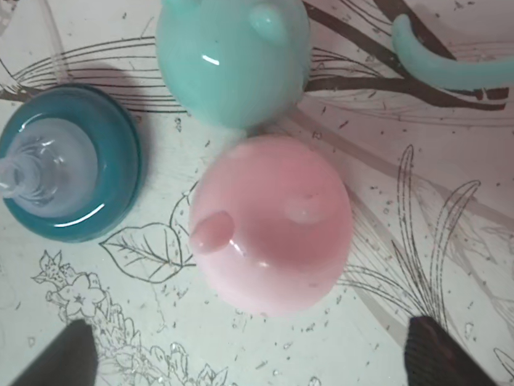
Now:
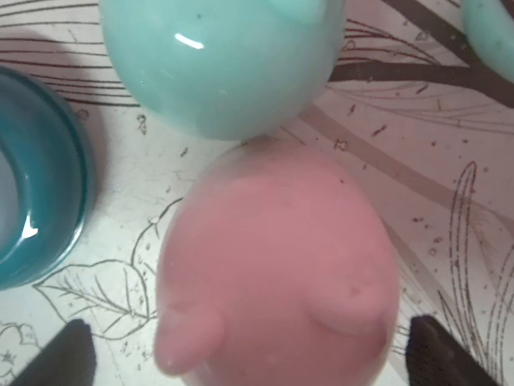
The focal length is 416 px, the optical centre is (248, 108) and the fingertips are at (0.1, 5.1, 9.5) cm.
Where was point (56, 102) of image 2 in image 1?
[122, 109]
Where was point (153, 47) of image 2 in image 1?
[189, 65]
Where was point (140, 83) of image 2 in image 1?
[182, 90]
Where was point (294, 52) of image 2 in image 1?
[275, 65]
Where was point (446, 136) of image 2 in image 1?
[391, 127]
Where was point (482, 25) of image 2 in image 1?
[402, 46]
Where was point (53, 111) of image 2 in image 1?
[121, 114]
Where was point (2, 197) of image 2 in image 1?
[87, 168]
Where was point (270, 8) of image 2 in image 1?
[258, 37]
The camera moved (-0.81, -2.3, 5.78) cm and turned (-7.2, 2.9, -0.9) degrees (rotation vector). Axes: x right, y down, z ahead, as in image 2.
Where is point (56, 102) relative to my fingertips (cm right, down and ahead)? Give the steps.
Same point in image 1: (122, 109)
Lens distortion: small
Without the rotation = (122, 109) rotated by (7.2, -2.9, 0.9) degrees = (98, 54)
Parallax in y = 54 - 102 = -48 px
Pixels from centre = 54 - 108 = -54 px
Depth = (focal length · move down - pixels from centre · move ahead) / parallax = (416 · (-2.3) - (-54) · 5.78) / (-48) = (-956.8 - (-312.12)) / (-48) = -644.68 / (-48) = 13.4 cm
Right of the camera = (x - centre x) · depth / focal length = (56 - 248) · 13.4 / 416 = -6.2 cm
Down from the camera = (y - centre y) · depth / focal length = (102 - 108) · 13.4 / 416 = -0.2 cm
Offset = (right, down, depth) - fingertips = (-6.2, -0.2, 13.4) - (0.1, 5.1, 9.5) = (-6.3, -5.3, 3.9) cm
If I closed now, would that point be between the fingertips? no
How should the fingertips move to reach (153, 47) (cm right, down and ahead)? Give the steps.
Same point in image 1: (189, 65)
Lens distortion: small
Without the rotation = (189, 65) rotated by (7.2, -2.9, 0.9) degrees = (167, 9)
Parallax in y = 9 - 47 = -38 px
Pixels from centre = 9 - 108 = -99 px
Depth = (focal length · move down - pixels from centre · move ahead) / parallax = (416 · (-2.3) - (-99) · 5.78) / (-38) = (-956.8 - (-572.22)) / (-38) = -384.58 / (-38) = 10.1 cm
Right of the camera = (x - centre x) · depth / focal length = (153 - 248) · 10.1 / 416 = -2.3 cm
Down from the camera = (y - centre y) · depth / focal length = (47 - 108) · 10.1 / 416 = -1.5 cm
Offset = (right, down, depth) - fingertips = (-2.3, -1.5, 10.1) - (0.1, 5.1, 9.5) = (-2.4, -6.6, 0.6) cm
If I closed now, would that point be between the fingertips? no
